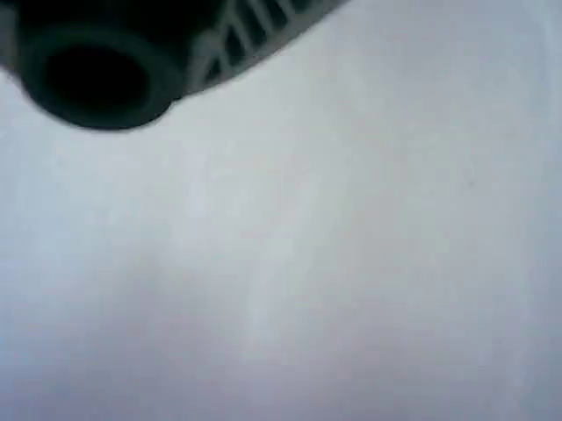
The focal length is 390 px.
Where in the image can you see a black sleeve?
(97, 74)

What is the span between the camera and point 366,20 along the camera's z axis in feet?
0.52

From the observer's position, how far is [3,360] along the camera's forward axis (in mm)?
227

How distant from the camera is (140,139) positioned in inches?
7.00

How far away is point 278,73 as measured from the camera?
16.5cm

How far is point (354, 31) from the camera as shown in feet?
0.52
